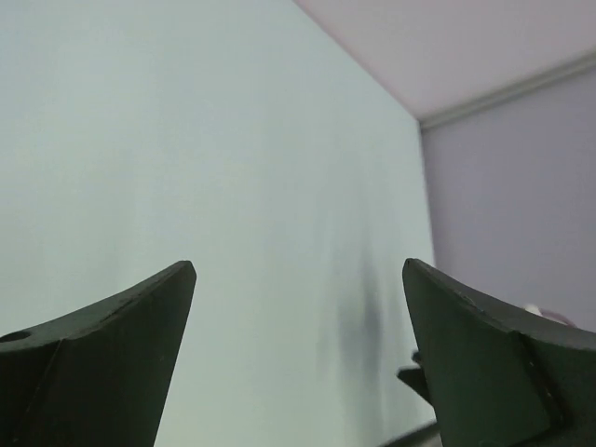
Camera distance of the spot at [483, 410]? (in centimeters)
8.5

Report the depth value at the spot at [459, 363]. (in centimeters)
9.8

Which is at a greater distance from the camera, the spot at [455, 323] or the spot at [241, 119]?
spot at [241, 119]

